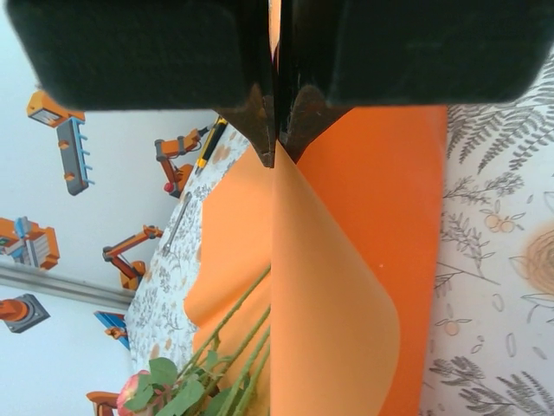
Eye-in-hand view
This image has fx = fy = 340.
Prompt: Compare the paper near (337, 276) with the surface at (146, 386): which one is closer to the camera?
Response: paper near (337, 276)

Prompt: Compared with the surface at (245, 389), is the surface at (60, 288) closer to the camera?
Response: No

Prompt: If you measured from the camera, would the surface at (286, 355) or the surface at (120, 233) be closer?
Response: surface at (286, 355)

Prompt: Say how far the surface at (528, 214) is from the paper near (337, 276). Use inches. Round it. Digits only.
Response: 6

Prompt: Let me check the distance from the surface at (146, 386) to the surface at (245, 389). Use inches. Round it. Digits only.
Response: 6

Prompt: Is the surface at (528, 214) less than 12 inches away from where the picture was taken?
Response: Yes

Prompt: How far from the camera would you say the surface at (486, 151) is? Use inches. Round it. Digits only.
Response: 10

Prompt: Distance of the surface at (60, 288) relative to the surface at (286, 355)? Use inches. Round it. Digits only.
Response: 33

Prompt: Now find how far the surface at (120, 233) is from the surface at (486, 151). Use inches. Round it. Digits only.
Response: 32

